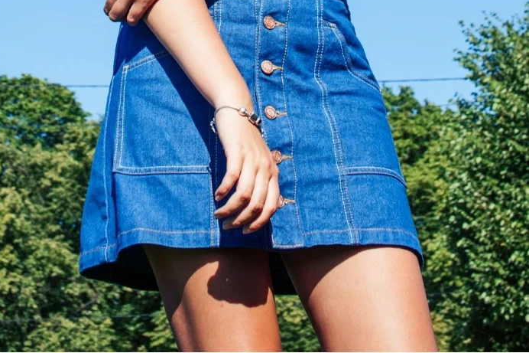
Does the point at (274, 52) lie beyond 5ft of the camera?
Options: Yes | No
Yes

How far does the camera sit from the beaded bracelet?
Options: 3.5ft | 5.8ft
5.8ft

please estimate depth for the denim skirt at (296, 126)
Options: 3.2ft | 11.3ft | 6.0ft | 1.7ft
6.0ft

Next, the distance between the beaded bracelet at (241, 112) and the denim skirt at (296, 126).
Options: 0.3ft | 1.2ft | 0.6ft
0.3ft

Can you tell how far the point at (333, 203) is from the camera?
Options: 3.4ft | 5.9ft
5.9ft

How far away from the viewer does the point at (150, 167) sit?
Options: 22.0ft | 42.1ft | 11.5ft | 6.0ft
6.0ft

